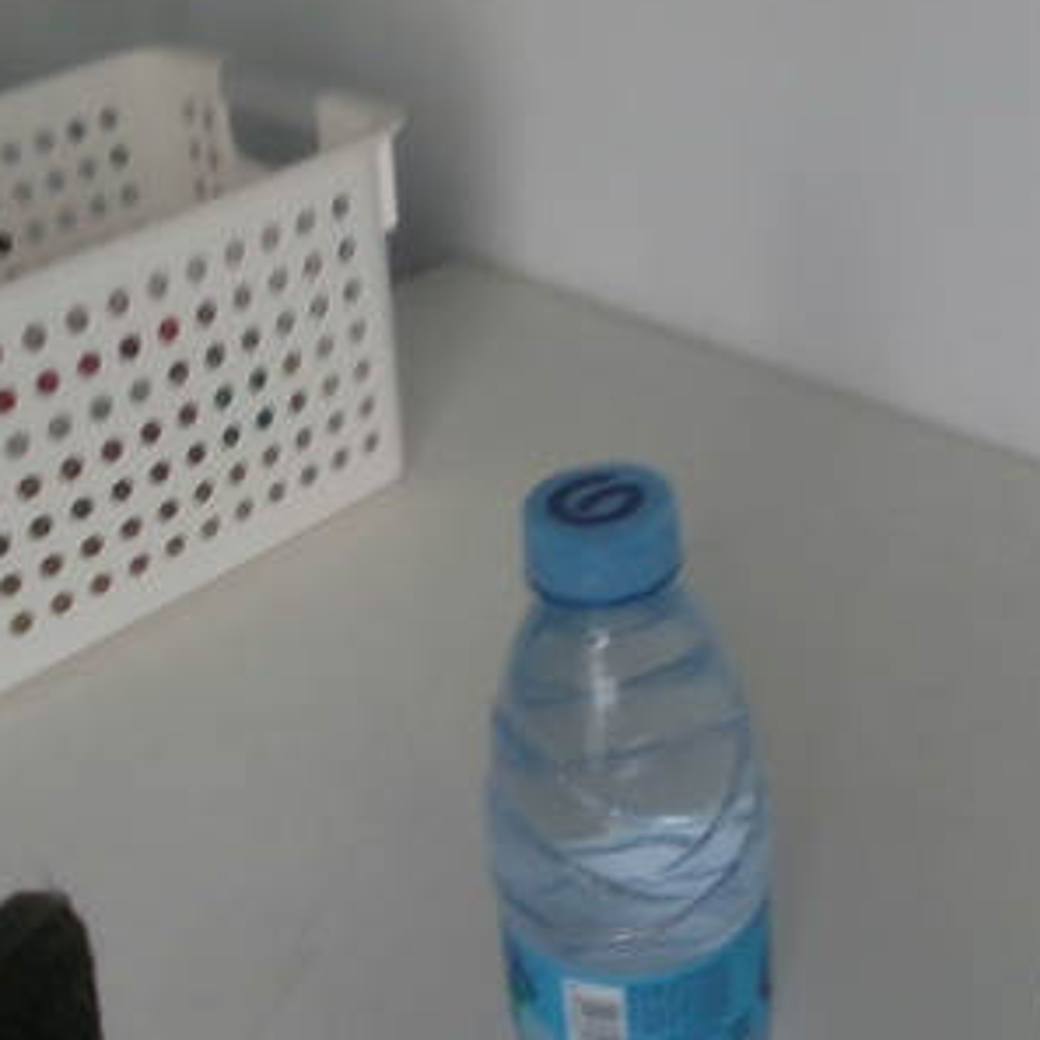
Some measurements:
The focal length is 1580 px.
If objects were handed over in order from the top of the image to the bottom, which of the bottle at (625, 765) or the blue cap at (604, 509) would be handed over first?
=> the blue cap
If the robot must leave behind whichever item appears nearer the bottom of the photo, which of the blue cap at (604, 509) or the bottle at (625, 765) does it take?
=> the blue cap
Which would be more likely to stick out past the edges of a small coaster if placed on it, the blue cap at (604, 509) or the bottle at (625, 765)?
=> the bottle
When carrying the blue cap at (604, 509) past obstacles, does the arm need more clearance than with the bottle at (625, 765)?
=> no
